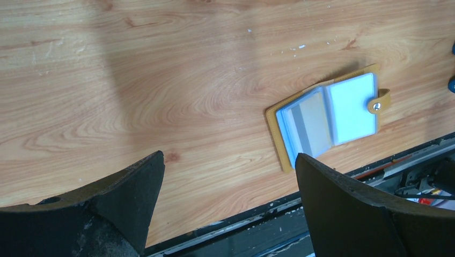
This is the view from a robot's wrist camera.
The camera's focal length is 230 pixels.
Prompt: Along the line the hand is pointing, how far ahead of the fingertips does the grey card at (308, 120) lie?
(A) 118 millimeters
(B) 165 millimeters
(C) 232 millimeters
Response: A

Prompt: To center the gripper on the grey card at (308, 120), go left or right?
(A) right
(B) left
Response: A

